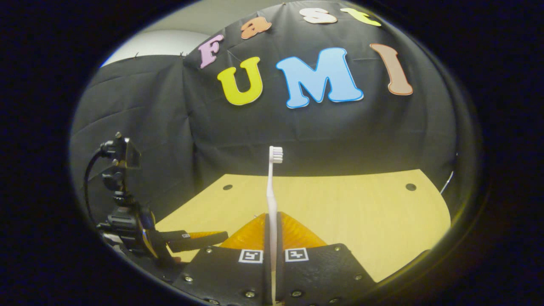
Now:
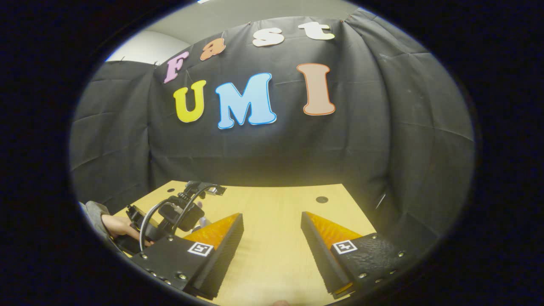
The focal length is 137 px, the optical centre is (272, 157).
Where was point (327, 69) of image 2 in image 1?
[394, 51]
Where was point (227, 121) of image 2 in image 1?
[299, 99]
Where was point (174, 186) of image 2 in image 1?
[231, 181]
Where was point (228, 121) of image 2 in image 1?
[301, 99]
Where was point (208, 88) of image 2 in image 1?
[264, 65]
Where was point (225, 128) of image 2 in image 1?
[298, 107]
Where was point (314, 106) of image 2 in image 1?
[397, 85]
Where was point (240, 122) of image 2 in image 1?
[318, 99]
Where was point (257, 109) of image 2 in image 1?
[338, 85]
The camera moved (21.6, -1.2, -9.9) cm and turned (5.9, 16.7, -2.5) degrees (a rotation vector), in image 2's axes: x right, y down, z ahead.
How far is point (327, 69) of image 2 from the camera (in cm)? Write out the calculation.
In image 1: (394, 51)
Lens distortion: too large to triangulate
Depth: about 47.7 cm
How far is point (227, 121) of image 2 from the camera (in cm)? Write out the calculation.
In image 1: (299, 99)
Lens distortion: too large to triangulate
Depth: about 70.2 cm
